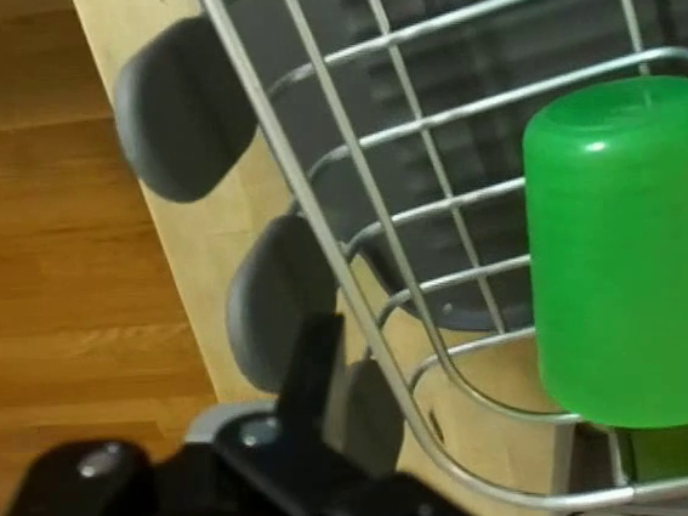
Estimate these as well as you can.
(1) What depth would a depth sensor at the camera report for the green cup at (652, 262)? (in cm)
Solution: 23.9
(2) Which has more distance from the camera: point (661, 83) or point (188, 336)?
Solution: point (188, 336)
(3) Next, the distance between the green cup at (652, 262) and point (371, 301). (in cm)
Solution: 17.4
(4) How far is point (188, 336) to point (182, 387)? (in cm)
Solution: 13.2
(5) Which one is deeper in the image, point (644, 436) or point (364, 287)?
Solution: point (364, 287)
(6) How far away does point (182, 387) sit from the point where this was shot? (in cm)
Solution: 175.0
